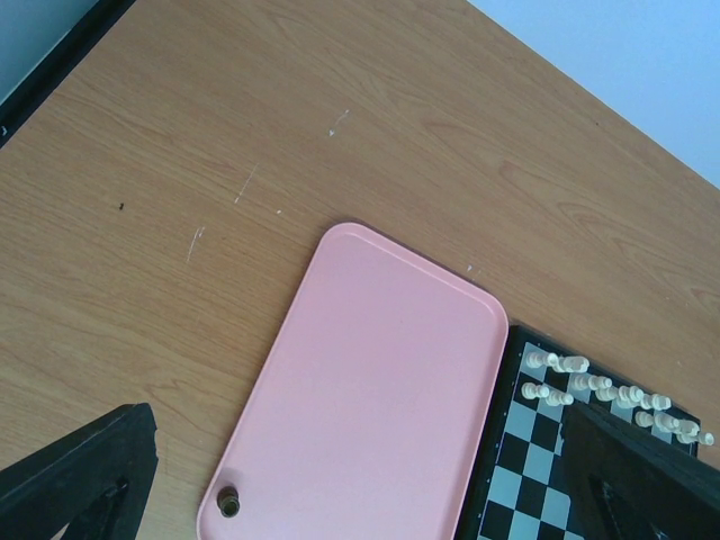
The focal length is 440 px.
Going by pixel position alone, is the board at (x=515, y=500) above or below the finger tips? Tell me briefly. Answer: The board at (x=515, y=500) appears below the finger tips in the picture.
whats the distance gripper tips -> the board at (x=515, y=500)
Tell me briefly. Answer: Around 40.4 cm to the board at (x=515, y=500).
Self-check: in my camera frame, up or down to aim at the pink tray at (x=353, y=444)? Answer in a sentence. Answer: The gripper should go down.
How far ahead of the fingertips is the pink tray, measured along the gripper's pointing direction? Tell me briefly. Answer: Estimated 21.9 cm.
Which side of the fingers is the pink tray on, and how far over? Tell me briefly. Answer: 0.4 cm left, more or less.
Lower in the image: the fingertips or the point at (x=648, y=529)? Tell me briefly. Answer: In the image, the point at (x=648, y=529) appears lower than the fingertips.
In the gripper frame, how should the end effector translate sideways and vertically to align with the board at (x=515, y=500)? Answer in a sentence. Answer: Shift 15.2 cm right and 30.4 cm down.
